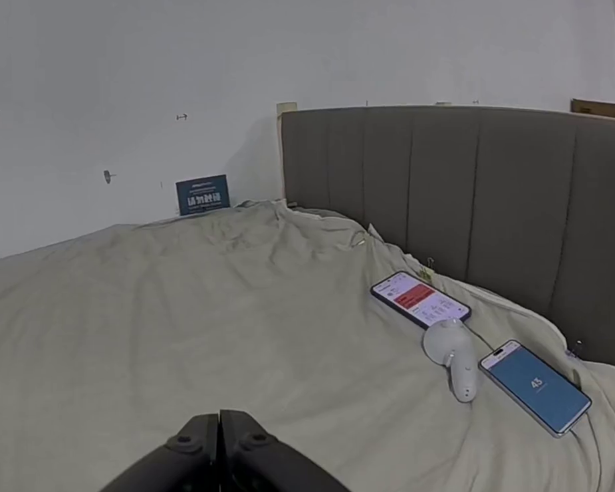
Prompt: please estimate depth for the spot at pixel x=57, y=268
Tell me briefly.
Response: Approximately 0.779 metres.

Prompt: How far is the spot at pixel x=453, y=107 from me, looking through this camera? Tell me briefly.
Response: Close to 0.581 metres.

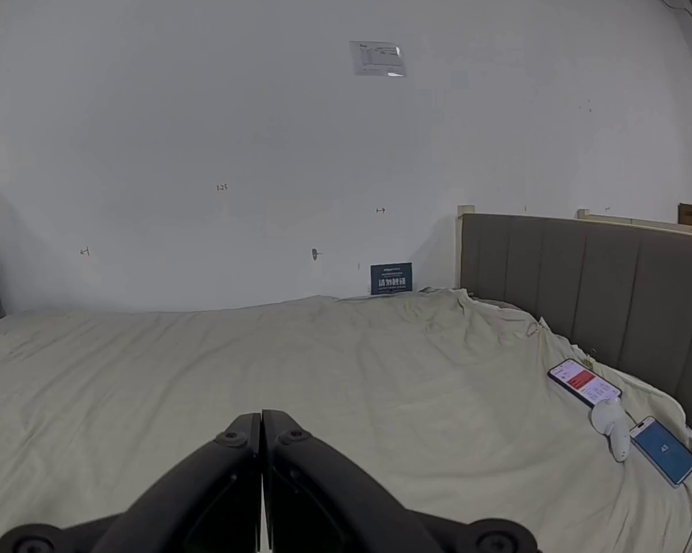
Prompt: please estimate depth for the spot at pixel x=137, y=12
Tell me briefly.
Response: Approximately 0.903 metres.

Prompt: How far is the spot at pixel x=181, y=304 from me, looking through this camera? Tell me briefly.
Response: Close to 1.190 metres.

